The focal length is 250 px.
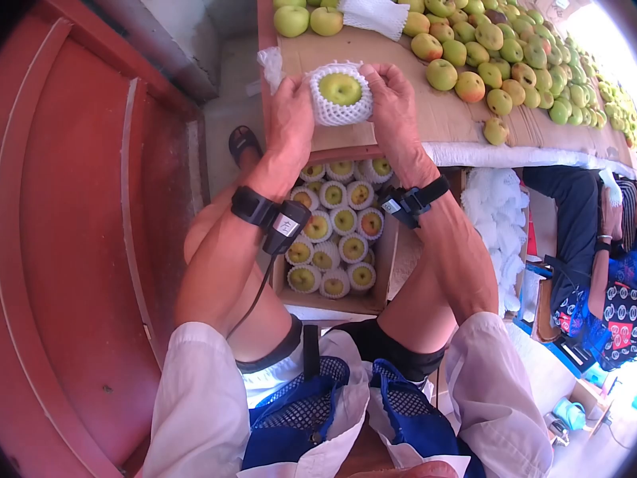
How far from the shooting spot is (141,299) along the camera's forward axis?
1.274ft

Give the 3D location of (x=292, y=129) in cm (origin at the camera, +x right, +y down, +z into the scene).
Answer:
(-3.0, -12.6, 26.2)

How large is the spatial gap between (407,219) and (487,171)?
1.150 feet

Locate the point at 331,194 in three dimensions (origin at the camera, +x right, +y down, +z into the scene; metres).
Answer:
(0.034, -0.115, 0.620)

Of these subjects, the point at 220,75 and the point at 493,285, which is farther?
the point at 220,75

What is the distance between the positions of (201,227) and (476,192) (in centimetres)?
60.9

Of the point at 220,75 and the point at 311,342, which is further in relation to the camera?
the point at 220,75

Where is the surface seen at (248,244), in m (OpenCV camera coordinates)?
(-0.086, 0.006, 0.292)

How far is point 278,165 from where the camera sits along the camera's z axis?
27.0 centimetres

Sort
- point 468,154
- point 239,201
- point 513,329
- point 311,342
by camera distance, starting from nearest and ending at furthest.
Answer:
point 239,201 → point 468,154 → point 311,342 → point 513,329

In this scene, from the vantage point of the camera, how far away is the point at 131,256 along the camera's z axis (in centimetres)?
38.8

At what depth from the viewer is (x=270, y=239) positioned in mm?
288

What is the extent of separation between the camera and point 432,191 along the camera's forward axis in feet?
0.913

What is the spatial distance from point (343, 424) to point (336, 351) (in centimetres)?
24.2

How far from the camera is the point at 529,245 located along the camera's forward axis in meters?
0.671

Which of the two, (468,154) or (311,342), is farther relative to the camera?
(311,342)

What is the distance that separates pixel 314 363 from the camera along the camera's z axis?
16.18 inches

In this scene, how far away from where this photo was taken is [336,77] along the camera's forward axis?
0.266 meters

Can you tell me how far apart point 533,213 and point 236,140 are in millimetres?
1088

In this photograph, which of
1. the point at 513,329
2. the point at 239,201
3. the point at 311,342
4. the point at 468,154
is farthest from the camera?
the point at 513,329

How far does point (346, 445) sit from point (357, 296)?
1.764ft

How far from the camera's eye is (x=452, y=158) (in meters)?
0.355

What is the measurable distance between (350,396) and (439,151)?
0.387 m
